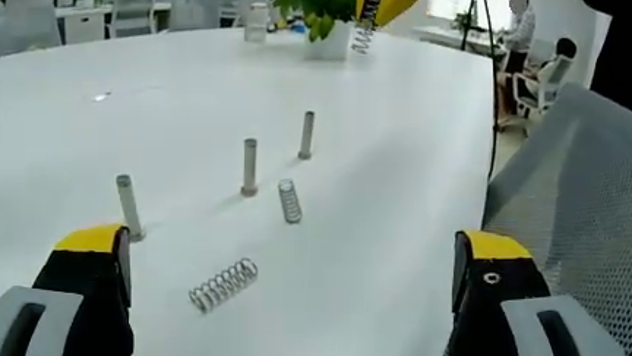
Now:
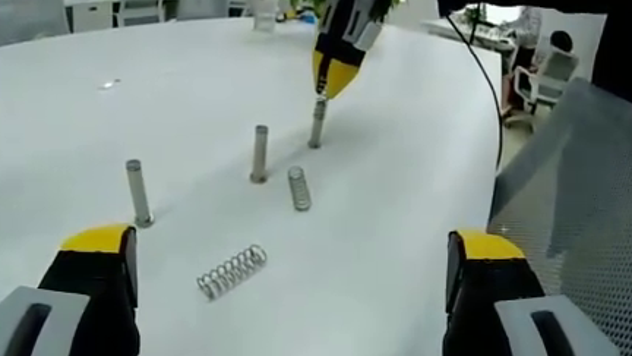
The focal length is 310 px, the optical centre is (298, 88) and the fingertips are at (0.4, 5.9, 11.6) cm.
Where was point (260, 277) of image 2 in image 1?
[252, 290]
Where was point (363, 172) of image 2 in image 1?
[354, 183]
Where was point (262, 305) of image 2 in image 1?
[254, 318]
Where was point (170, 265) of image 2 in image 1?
[161, 279]
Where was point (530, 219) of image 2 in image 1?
[526, 223]
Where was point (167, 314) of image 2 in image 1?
[160, 325]
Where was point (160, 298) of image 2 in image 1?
[152, 309]
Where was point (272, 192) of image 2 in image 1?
[263, 205]
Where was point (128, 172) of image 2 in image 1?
[118, 186]
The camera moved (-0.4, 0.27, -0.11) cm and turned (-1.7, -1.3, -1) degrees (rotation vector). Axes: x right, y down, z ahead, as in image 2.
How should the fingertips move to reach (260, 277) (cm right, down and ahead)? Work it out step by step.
Match in image 1: (252, 290)
Lens distortion: too large to triangulate
Estimated depth ≈ 18.7 cm
Right of the camera ≈ -2.6 cm
Down from the camera ≈ 13.1 cm
Offset = (right, down, depth) − fingertips = (-2.6, 13.1, 18.7) − (0.4, 5.9, 11.6) = (-3.0, 7.2, 7.1) cm
Would closing now pinch that exact spot? no
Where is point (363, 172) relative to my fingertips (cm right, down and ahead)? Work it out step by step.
Match in image 1: (354, 183)
Lens distortion: small
With the camera's turn undone = (354, 183) rotated by (1.7, 1.3, 1) degrees = (359, 174)
Disparity in x = 359 − 363 = -4 px, too small to triangulate
Estimated depth ≈ 33.3 cm
Right of the camera ≈ 7.3 cm
Down from the camera ≈ 9.3 cm
Offset = (right, down, depth) − fingertips = (7.3, 9.3, 33.3) − (0.4, 5.9, 11.6) = (6.9, 3.4, 21.7) cm
Would closing now pinch that exact spot? no
